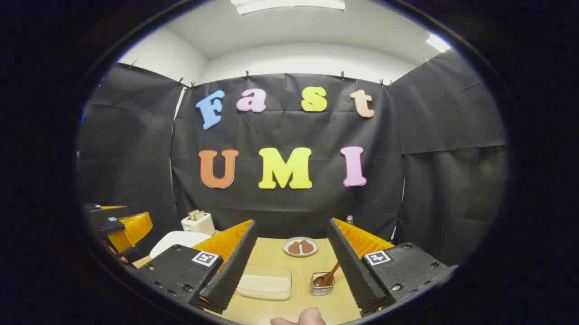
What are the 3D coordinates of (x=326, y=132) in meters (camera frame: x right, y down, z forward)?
(0.265, -0.277, 1.026)

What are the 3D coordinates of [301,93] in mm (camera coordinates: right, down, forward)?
(88, -668, 1058)

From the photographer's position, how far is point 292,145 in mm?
1019

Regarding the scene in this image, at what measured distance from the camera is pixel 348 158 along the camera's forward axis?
3.206 feet

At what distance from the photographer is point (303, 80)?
1.07 m

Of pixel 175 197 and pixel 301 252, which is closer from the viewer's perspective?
pixel 301 252

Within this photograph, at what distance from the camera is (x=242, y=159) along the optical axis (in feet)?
3.26

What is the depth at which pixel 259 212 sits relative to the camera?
3.078 feet

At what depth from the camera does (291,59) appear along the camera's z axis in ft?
4.25

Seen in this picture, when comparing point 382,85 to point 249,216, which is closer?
point 249,216

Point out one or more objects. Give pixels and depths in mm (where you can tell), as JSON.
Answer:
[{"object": "small metal chopstick holder", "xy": [322, 289]}, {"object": "plate", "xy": [301, 247], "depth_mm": 709}, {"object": "cream rice box", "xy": [266, 282]}]

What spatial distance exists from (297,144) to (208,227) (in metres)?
0.89

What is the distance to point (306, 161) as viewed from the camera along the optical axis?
3.280 ft

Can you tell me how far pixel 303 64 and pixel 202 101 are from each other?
1163mm

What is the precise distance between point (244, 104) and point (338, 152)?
82.6cm

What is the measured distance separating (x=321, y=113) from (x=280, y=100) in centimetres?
34.1

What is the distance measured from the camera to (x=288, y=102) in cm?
104.2

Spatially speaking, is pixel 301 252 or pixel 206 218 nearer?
pixel 301 252
